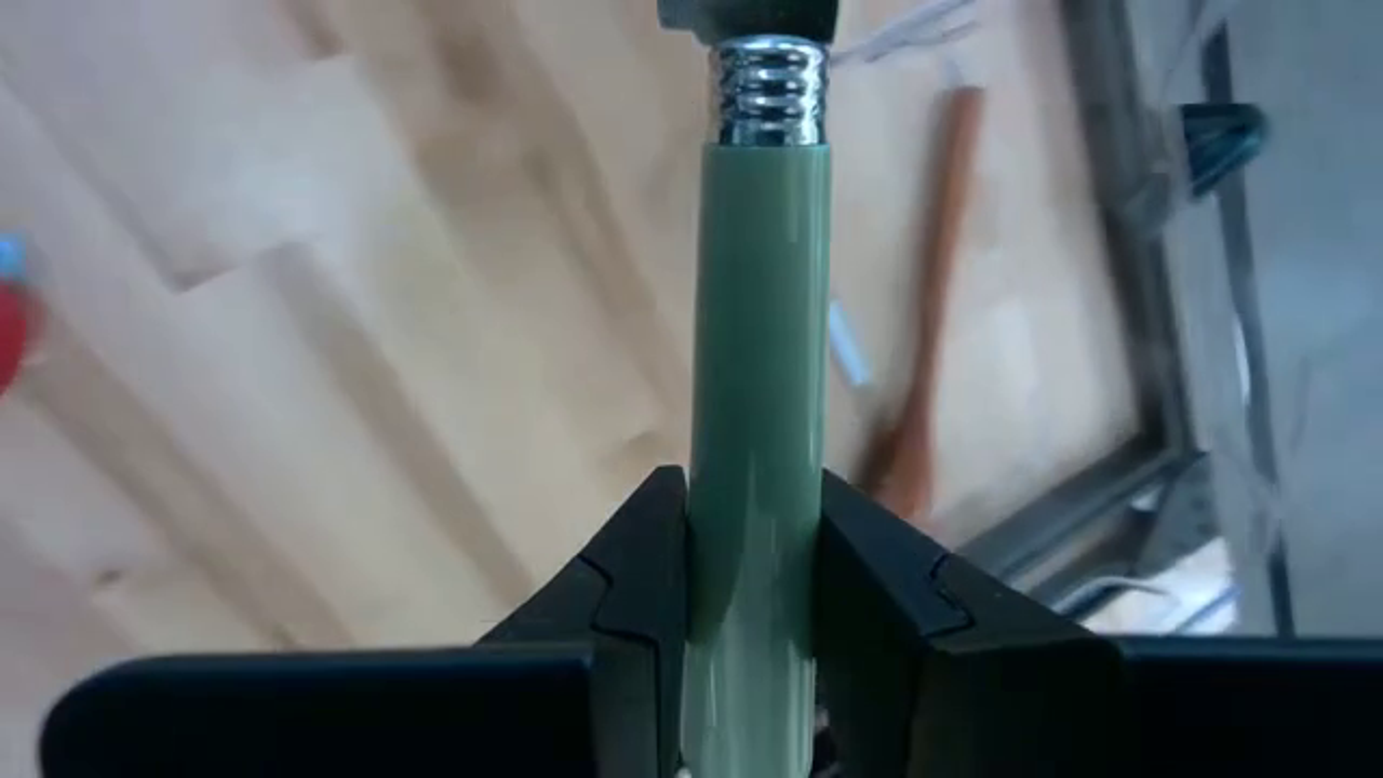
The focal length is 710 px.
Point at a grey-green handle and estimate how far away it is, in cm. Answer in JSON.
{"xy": [766, 184], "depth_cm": 8.0}
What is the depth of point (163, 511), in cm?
24.9
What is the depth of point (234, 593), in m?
0.26
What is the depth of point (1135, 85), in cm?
30.8
